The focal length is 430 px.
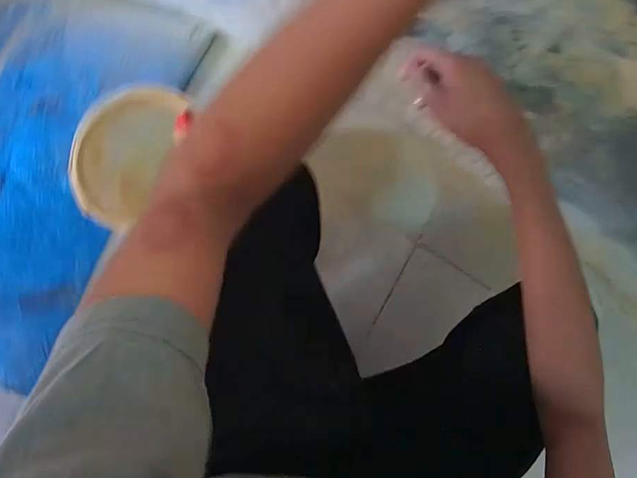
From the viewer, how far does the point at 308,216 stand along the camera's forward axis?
1.367 ft

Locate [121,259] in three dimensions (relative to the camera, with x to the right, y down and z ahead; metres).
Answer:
(-0.095, 0.009, 0.193)

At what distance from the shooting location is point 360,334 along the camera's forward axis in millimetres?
645

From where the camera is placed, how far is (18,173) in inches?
25.33

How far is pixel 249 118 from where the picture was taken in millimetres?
205

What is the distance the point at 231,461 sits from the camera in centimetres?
37.3

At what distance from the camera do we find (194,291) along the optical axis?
0.194 meters

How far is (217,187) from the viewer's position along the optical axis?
0.211 metres

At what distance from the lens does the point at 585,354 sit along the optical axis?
0.288 metres

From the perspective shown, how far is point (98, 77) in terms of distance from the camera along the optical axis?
26.40 inches
